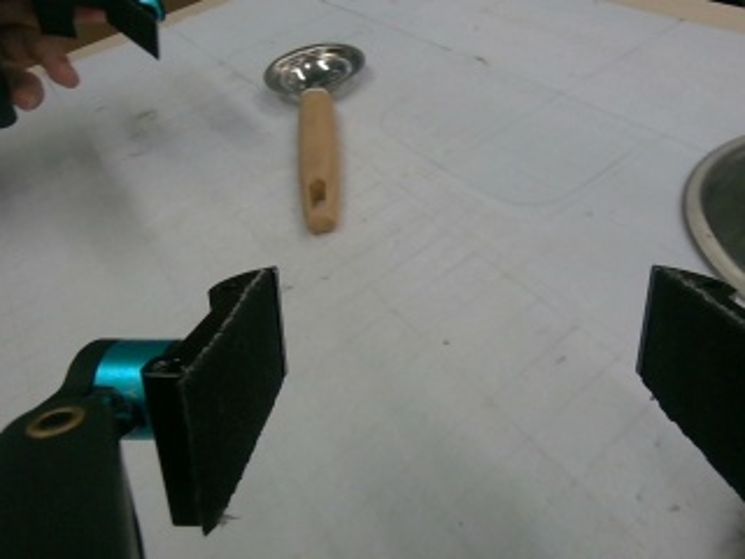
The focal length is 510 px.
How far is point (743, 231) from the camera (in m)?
0.216
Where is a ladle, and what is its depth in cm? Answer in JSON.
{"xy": [308, 73], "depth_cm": 36.9}
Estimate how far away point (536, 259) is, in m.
0.227
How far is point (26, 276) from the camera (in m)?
0.274
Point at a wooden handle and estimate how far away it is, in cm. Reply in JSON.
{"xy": [317, 133], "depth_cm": 29.5}
